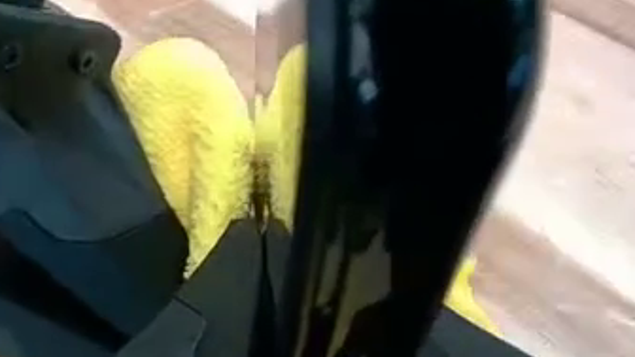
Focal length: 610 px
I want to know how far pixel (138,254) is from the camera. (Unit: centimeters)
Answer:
The depth is 11.3 centimeters.
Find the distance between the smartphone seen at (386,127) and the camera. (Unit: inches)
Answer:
Estimated at 1.8 inches.
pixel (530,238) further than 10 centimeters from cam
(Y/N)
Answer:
Y
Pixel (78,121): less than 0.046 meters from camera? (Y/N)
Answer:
N
